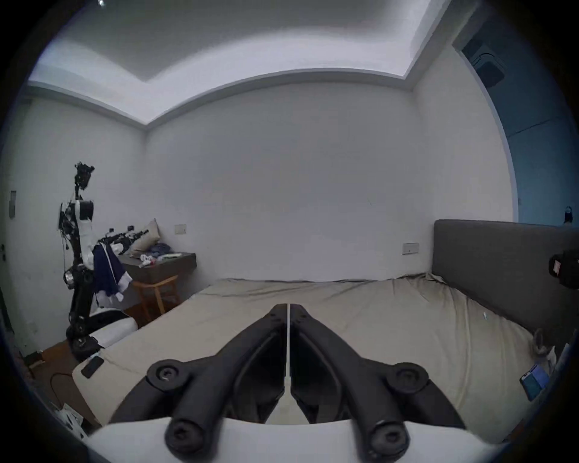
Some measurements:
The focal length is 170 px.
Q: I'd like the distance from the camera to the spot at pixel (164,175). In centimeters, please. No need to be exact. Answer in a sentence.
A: Relative to the camera, the spot at pixel (164,175) sits at a depth of 156 centimeters.
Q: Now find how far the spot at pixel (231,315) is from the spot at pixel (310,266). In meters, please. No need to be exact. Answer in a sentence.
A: A string stretched from the spot at pixel (310,266) to the spot at pixel (231,315) would measure 0.74 meters.
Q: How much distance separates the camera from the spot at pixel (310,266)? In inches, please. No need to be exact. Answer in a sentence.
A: Measured from the camera, the spot at pixel (310,266) is 55 inches away.
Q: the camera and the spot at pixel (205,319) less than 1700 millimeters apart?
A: Yes
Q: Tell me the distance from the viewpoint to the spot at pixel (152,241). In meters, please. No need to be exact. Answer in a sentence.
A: The spot at pixel (152,241) is at a depth of 1.40 meters.
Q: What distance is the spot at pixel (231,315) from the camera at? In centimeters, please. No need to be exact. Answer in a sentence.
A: The spot at pixel (231,315) sits 88 centimeters from the camera.
